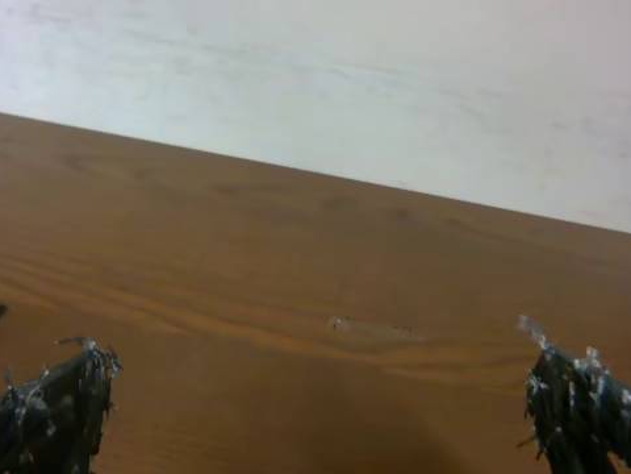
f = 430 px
How long would a straight line from the white wall seen at x=351, y=91 to the spot at pixel x=292, y=170 be?
Answer:
Best guess: 13.5 cm.
Of the white wall seen at x=351, y=91 and the brown wood-grain worktop seen at x=326, y=250, which sits deeper in the scene?
Answer:
The white wall is deeper.
What is the Euclidean distance between the brown wood-grain worktop seen at x=326, y=250 and the spot at pixel x=196, y=300?
Answer:
Close to 15.3 cm.
How far into the scene is the spot at pixel x=196, y=300, counting from the camera?
Answer:
I'd estimate 35.3 cm.
How much farther into the scene does the spot at pixel x=146, y=128 lie than the spot at pixel x=95, y=175?
Answer:
10.5 cm behind.
Camera-to-spot at pixel x=86, y=445 range?
Answer:
Close to 8.7 cm.
What is the direct line distance between the spot at pixel x=95, y=175 and the spot at pixel x=146, y=128?
Answer:
Best guess: 13.5 cm.
